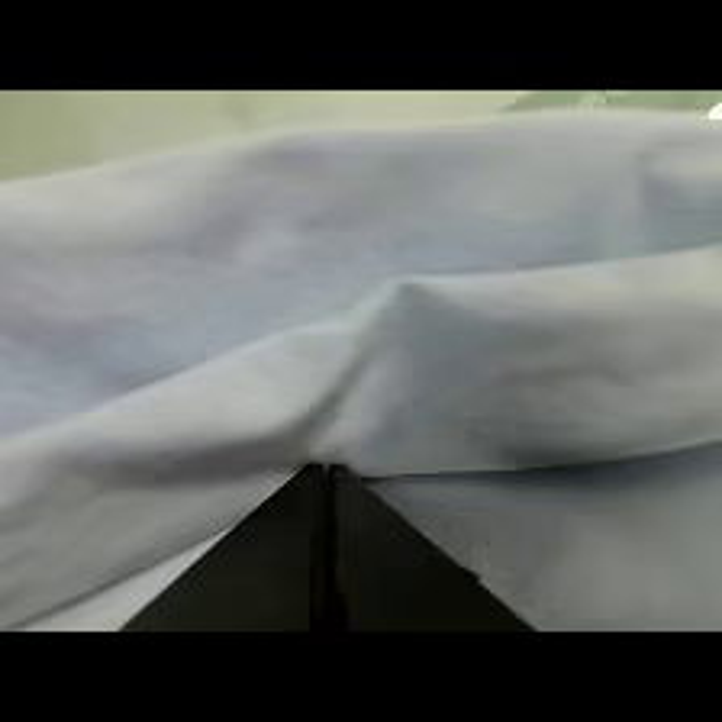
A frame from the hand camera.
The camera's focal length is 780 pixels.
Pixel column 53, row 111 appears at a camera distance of 7.3 inches.
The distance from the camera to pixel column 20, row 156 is 7.2 inches.
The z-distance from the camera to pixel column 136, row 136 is 7.9 inches.
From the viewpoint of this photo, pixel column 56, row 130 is 7.4 inches away.
